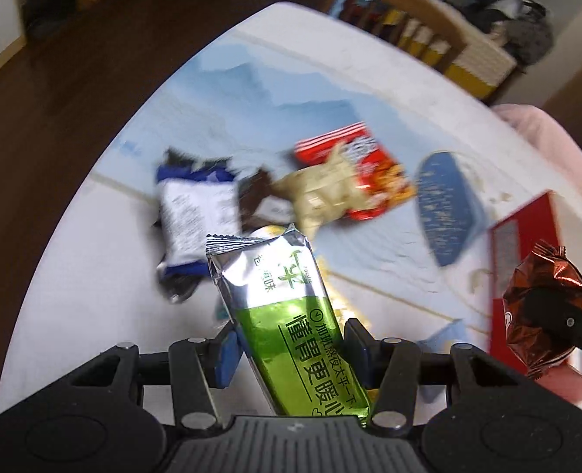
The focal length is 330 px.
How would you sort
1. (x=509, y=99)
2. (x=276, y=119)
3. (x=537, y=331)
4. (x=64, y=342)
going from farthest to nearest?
(x=509, y=99)
(x=276, y=119)
(x=64, y=342)
(x=537, y=331)

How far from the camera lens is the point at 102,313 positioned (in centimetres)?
20.8

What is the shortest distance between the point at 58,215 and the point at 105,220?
91.3 cm

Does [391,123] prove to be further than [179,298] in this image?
Yes

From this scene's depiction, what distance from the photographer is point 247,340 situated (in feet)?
0.420

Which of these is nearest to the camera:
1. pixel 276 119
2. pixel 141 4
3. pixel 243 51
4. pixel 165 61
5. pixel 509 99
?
pixel 276 119

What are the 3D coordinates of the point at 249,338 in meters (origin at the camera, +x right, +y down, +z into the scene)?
(-0.017, 0.041, 0.128)

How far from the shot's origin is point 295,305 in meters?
0.134

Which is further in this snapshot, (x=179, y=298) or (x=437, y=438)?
(x=179, y=298)

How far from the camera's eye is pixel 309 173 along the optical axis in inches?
10.23

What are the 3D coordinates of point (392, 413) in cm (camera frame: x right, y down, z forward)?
(2.2, 3.8, 6.1)

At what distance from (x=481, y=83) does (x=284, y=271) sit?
2.119m

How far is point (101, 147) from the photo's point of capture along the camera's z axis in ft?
3.415

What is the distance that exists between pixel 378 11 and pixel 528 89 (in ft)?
3.746

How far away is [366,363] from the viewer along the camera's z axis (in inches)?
4.14

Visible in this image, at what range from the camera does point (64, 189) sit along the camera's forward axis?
0.934 m

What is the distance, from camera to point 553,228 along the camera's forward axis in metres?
0.265

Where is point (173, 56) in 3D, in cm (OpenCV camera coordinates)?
(-56.9, -87.4, 133.8)

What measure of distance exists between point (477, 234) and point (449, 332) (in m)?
0.153

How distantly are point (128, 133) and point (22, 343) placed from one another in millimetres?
210

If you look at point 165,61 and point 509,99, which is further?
point 509,99

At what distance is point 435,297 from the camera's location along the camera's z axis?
30.5cm

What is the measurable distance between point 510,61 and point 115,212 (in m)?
2.127
